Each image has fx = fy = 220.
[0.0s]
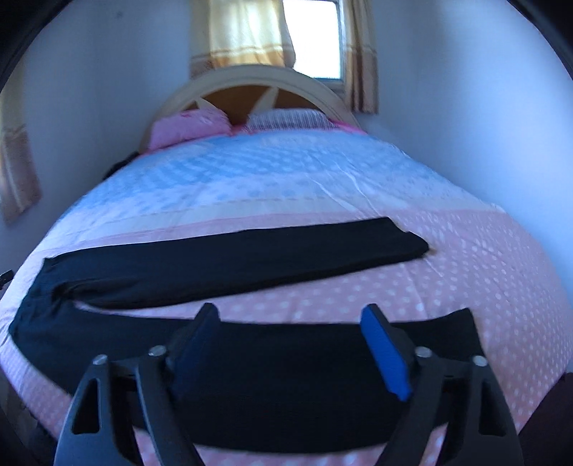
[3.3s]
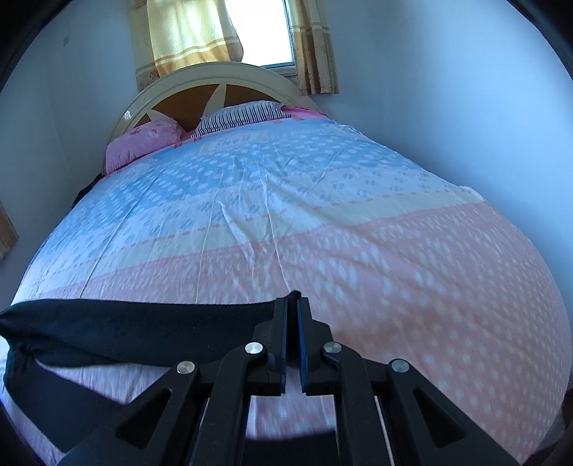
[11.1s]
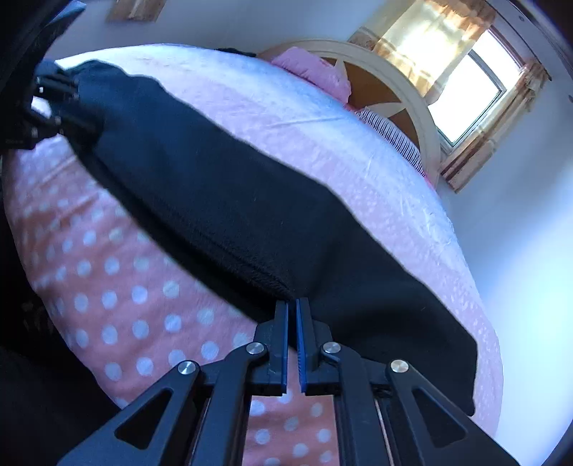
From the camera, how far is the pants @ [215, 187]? 163 mm.
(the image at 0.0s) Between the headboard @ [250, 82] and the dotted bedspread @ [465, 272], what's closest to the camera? The dotted bedspread is in front.
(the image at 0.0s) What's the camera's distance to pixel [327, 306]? About 239 mm from the camera.
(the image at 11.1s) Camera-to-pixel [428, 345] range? It's about 163 mm away.
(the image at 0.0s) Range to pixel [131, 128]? Around 1452 mm.
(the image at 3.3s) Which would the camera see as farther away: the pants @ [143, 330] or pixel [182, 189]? Pixel [182, 189], it's more distant.
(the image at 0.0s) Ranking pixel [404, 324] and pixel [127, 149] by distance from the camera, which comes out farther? Looks like pixel [127, 149].
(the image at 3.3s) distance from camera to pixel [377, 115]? Around 1547 mm.
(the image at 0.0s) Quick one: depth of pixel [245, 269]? I'd estimate 297 mm.
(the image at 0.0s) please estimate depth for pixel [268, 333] Looks like 209 mm.
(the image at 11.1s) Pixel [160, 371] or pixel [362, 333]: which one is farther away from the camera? That's pixel [362, 333].
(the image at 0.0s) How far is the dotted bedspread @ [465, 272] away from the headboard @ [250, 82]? 1810 mm or so.
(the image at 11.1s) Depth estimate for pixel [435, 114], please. I'd estimate 1330 mm.
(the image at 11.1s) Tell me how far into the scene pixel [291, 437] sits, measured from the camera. Its depth is about 99 mm.
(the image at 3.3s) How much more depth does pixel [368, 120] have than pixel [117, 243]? Around 1169 mm deeper.
